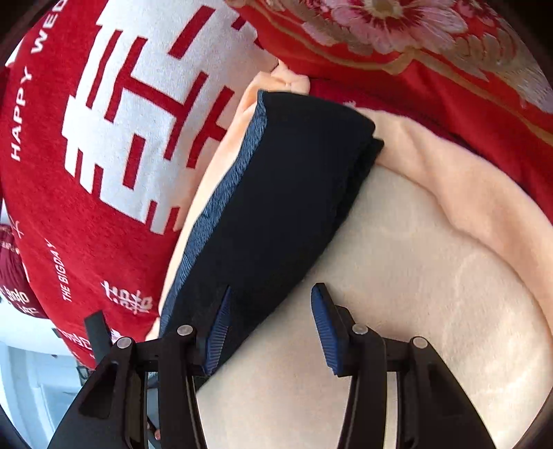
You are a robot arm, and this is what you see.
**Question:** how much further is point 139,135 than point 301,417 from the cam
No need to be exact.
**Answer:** 0.09 meters

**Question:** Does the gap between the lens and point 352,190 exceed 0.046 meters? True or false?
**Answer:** True

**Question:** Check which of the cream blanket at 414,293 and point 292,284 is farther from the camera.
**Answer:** Point 292,284

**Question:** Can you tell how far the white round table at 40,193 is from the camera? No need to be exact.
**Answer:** White round table not visible

